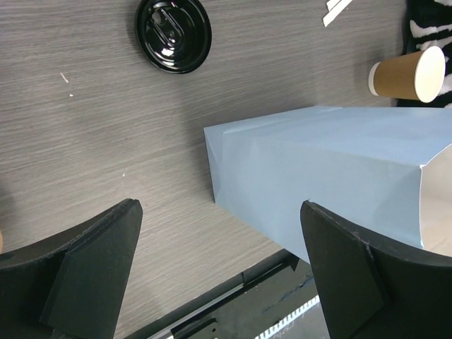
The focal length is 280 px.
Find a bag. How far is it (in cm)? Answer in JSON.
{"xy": [376, 165], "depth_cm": 16.8}
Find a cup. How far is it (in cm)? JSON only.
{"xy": [413, 75], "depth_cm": 43.8}
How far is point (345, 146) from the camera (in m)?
0.196
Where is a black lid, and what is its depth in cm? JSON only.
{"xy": [173, 31], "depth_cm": 31.7}
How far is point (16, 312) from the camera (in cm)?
6.1
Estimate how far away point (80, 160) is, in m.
0.303
